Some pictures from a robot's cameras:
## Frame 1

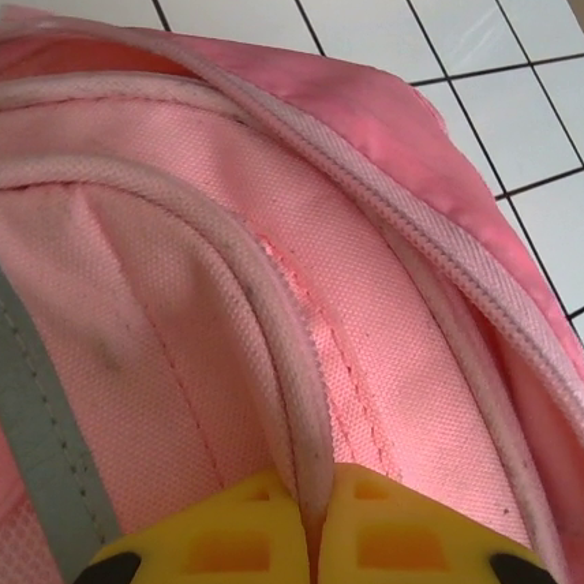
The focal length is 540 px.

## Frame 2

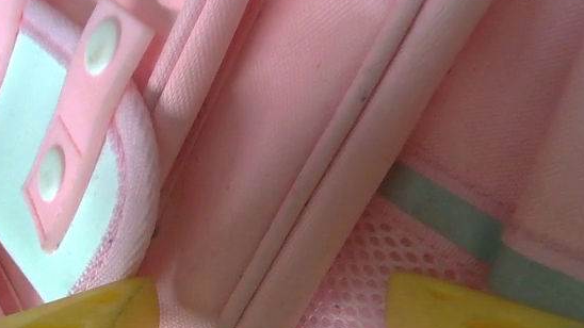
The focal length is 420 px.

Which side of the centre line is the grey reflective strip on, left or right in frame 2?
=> right
